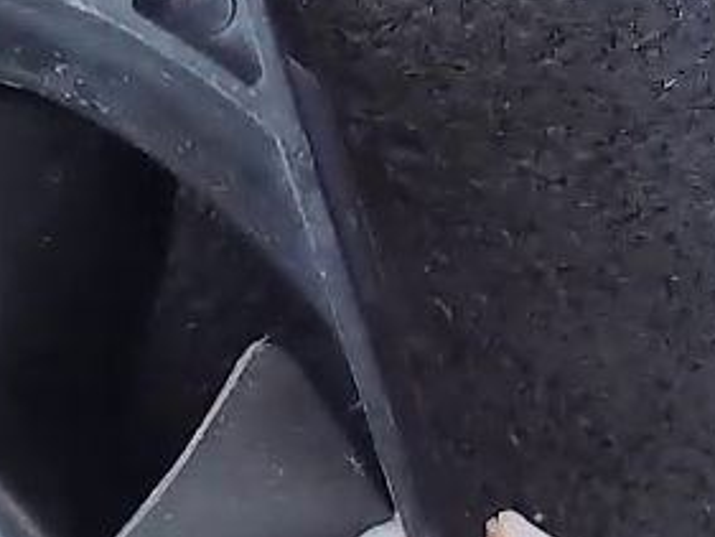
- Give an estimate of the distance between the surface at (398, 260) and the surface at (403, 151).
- They're about 9 mm apart.
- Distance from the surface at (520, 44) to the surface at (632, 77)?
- roughly 10 mm
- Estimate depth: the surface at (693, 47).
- The depth is 112 mm.
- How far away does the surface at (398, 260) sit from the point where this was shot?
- 118 mm or so.
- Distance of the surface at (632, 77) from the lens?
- Around 113 mm.
